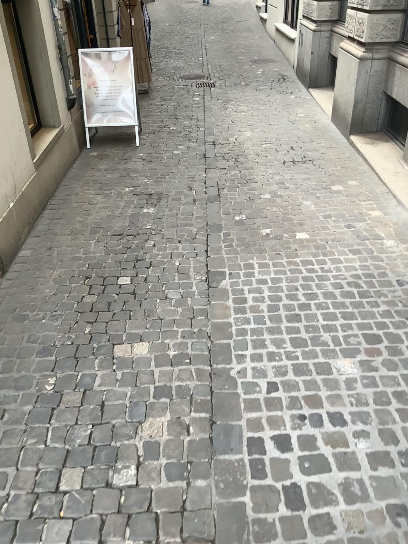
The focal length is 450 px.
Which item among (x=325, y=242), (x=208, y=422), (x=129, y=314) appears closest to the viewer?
(x=208, y=422)

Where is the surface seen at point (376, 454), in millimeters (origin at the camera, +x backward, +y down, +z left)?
(-1813, 756, -694)

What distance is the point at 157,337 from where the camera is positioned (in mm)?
2494

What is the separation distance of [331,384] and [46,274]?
78.1 inches

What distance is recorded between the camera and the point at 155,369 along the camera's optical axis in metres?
2.28

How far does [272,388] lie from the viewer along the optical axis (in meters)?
2.15

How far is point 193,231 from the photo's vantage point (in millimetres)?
3596

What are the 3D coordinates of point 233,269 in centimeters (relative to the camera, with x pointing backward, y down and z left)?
(-308, 3, -21)

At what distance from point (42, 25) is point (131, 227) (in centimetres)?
228

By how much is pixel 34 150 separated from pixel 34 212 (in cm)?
57

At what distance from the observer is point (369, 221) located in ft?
12.0

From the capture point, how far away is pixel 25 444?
190 centimetres

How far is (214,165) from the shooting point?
4934mm

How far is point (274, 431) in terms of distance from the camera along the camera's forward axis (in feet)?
6.35

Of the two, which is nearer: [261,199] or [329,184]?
[261,199]

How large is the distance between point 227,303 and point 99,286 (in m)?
0.85

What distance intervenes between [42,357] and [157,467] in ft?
3.03

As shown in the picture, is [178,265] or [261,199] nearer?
[178,265]

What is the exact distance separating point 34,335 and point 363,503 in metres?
1.81

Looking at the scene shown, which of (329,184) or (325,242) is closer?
(325,242)

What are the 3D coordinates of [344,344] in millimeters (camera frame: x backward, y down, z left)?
(-2379, 411, -742)

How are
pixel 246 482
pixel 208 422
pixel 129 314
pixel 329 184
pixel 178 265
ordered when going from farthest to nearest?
1. pixel 329 184
2. pixel 178 265
3. pixel 129 314
4. pixel 208 422
5. pixel 246 482

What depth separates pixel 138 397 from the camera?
2127 mm
